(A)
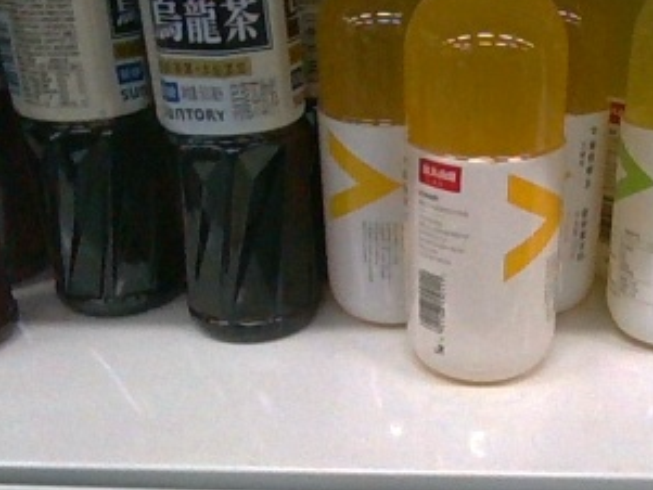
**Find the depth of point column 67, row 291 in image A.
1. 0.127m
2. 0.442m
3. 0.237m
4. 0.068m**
2

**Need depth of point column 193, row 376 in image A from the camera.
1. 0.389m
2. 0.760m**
1

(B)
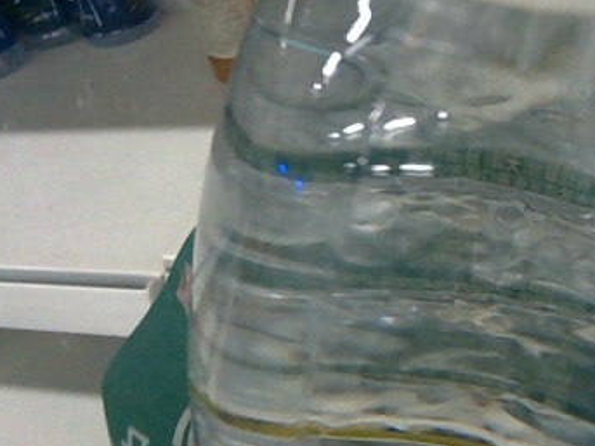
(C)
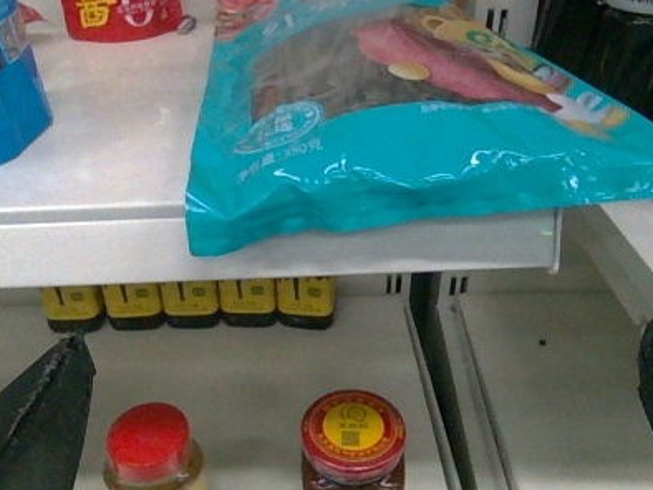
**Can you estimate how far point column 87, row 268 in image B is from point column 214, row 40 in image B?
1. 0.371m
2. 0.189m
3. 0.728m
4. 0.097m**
2

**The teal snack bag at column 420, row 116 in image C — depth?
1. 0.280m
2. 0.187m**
1

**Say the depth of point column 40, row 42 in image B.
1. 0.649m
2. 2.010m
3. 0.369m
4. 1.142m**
1

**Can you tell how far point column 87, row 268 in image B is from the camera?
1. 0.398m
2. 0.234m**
1

